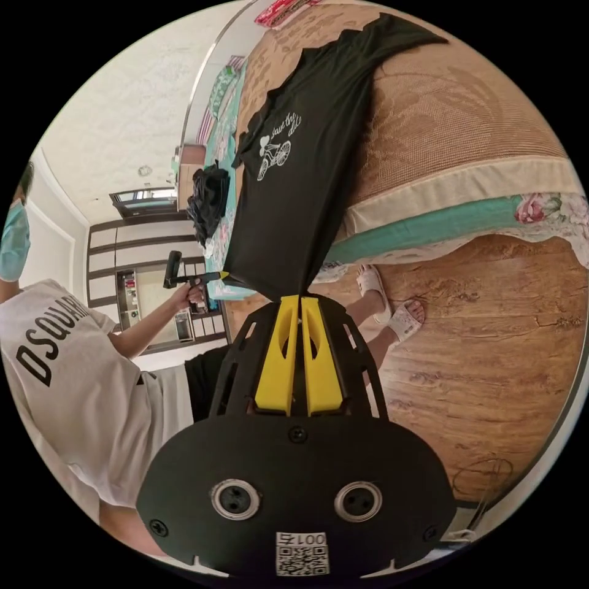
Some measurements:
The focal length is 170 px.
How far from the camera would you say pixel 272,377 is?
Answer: 6.8 centimetres
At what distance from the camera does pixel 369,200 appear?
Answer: 19.0 centimetres
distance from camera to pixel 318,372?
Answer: 7.0 centimetres
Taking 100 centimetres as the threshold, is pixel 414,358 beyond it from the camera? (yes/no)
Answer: no
